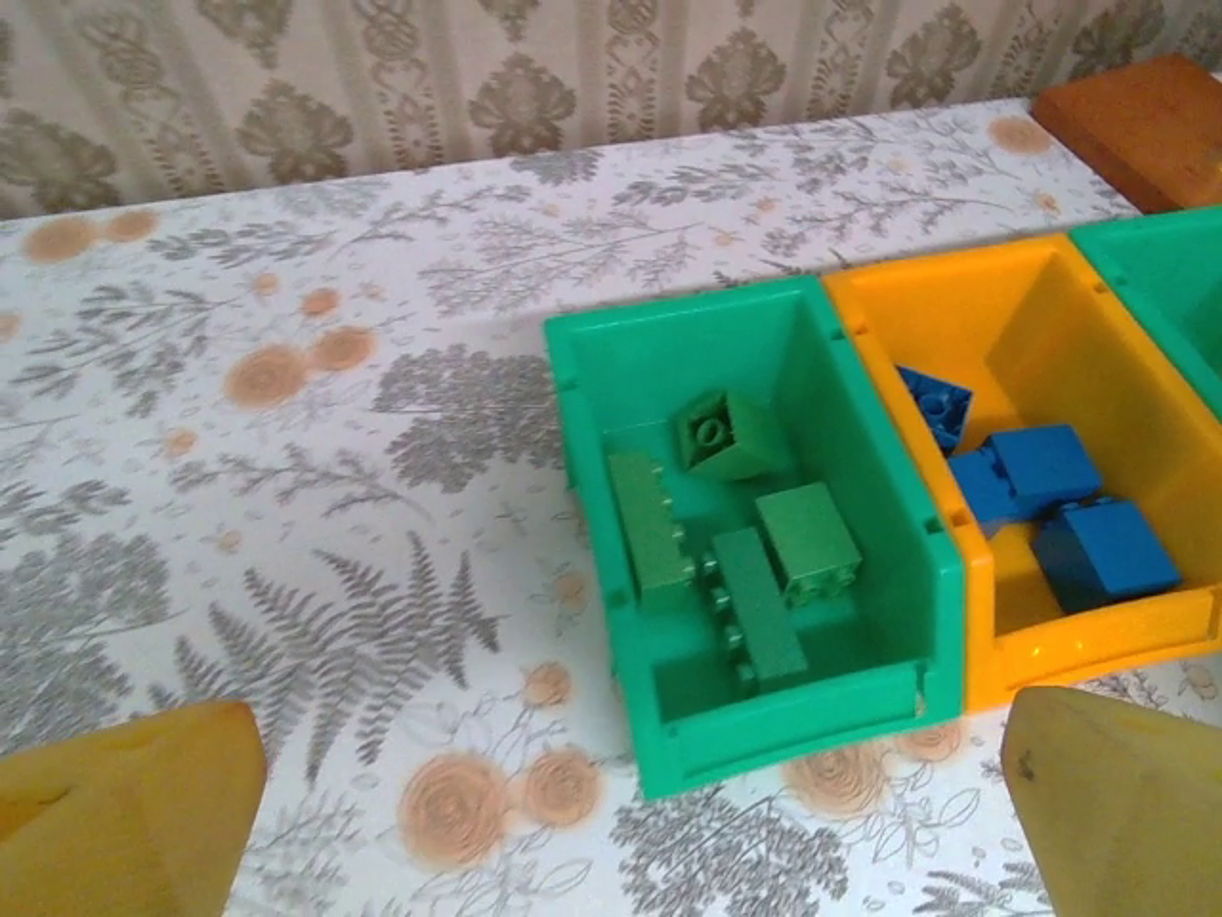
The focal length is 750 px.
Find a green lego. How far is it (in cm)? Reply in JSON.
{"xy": [816, 554], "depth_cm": 29.9}
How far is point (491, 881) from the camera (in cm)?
26.8
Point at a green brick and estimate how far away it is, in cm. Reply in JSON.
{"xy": [663, 572], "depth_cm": 29.5}
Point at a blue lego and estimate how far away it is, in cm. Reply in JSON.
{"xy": [1100, 554], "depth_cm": 29.7}
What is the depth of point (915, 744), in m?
0.294
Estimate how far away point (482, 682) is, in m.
0.306
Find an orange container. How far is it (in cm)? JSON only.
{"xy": [1016, 323], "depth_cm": 36.2}
